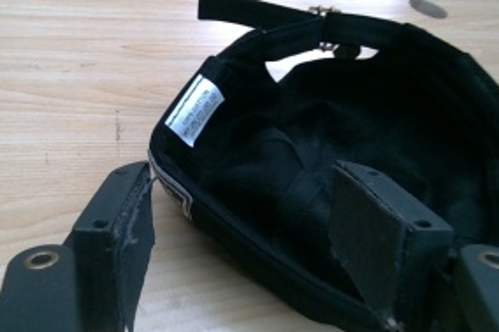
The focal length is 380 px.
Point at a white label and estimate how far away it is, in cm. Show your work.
Location: (201, 101)
Edges: (178, 134), (211, 84)
Size in the image = sqrt((211 - 178)^2 + (134 - 84)^2) = 60 px
Actual size ≈ 2.9 cm
Depth = focal length * actual size / size in the image = 380 * 2.9 / 60 = 18.4 cm
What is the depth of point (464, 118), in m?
0.229
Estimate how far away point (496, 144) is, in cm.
22.1
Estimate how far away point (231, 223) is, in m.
0.169
